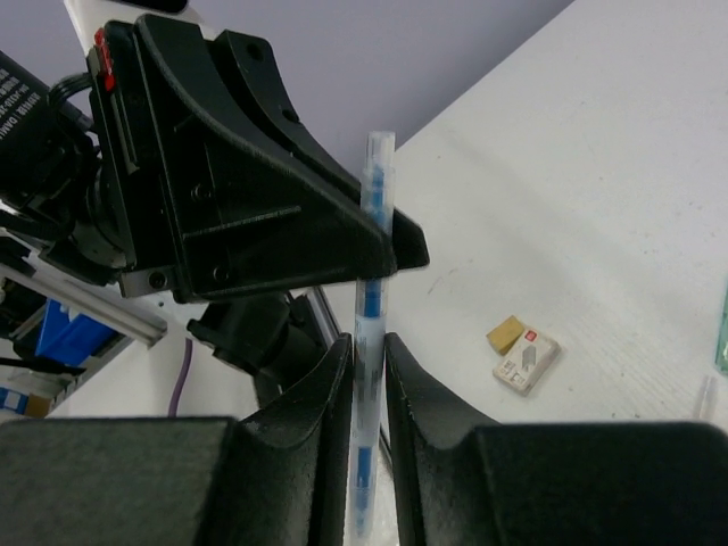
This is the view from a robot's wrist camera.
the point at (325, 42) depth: 59.9 cm
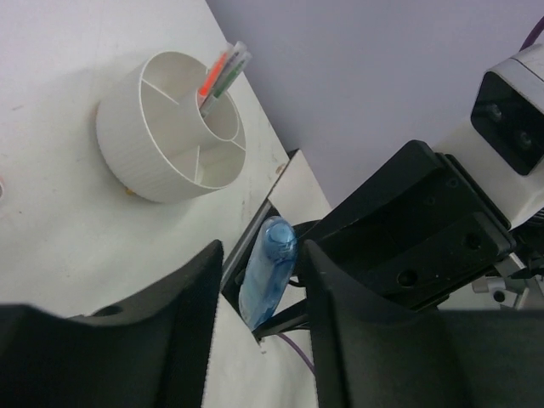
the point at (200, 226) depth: 44.0 cm
